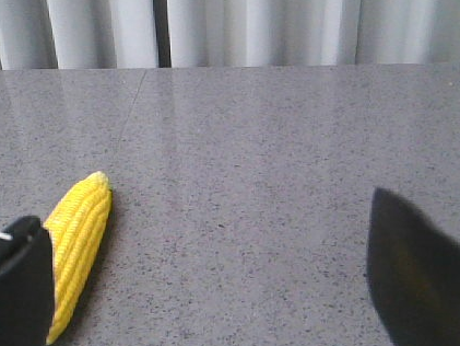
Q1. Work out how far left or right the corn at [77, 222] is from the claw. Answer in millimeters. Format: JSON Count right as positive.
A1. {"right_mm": -104}

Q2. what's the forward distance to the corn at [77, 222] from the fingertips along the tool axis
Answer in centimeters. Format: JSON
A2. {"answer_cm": 26.7}

